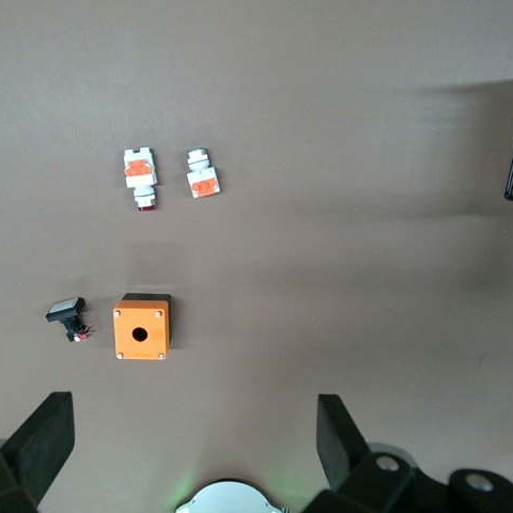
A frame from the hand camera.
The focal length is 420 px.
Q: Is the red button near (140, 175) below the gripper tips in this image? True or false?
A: False.
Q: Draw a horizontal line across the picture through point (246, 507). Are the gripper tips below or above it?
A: Above.
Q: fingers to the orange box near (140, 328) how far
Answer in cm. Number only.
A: 43.9
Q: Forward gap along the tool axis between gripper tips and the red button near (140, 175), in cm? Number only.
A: 40.3
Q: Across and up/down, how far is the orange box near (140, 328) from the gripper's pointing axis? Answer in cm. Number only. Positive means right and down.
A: -10.5, 7.1
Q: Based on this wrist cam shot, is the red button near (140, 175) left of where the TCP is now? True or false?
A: True.
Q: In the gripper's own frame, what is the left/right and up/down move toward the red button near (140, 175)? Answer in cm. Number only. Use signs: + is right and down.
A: -9.8, -14.1
